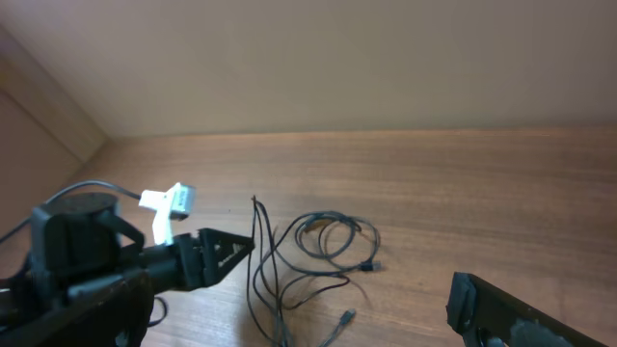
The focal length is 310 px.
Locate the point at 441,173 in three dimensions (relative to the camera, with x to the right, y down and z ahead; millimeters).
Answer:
(235, 2, 539)

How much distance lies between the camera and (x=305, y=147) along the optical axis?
0.683 metres

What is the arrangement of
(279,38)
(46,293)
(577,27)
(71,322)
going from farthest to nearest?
(279,38) > (577,27) > (46,293) > (71,322)

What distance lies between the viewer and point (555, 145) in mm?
512

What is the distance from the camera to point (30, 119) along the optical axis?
2.586 feet

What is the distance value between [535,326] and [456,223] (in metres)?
0.448

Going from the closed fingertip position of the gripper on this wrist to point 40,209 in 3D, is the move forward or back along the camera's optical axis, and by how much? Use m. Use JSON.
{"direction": "forward", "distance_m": 0.181}

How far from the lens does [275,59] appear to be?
609 mm

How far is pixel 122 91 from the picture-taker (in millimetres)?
797

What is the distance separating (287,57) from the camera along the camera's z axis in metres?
0.598

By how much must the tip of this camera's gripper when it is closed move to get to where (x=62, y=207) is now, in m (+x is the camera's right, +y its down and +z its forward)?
(-0.224, -0.003, 0.191)

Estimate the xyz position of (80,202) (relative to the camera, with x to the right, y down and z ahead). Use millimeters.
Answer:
(-217, 29, 300)

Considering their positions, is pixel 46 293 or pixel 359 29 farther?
pixel 359 29

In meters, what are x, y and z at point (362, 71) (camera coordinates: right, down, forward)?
(0.105, -0.188, 0.579)

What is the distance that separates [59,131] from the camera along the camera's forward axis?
0.846 meters

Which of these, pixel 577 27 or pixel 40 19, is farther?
pixel 40 19

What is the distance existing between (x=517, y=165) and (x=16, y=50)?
112.0cm

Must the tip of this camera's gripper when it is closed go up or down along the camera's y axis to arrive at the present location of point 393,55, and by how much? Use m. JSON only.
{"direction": "up", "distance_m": 0.238}

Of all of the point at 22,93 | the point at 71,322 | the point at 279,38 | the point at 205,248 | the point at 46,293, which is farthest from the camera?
the point at 22,93

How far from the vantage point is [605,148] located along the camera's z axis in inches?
18.99

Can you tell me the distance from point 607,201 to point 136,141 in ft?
3.414

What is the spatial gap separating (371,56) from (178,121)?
540mm

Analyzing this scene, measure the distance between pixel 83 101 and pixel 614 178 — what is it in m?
1.169

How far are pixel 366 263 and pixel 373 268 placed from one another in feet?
0.039

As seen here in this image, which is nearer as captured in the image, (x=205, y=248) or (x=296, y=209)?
(x=205, y=248)

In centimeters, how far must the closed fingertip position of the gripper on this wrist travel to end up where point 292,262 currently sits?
42.4

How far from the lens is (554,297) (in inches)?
14.69
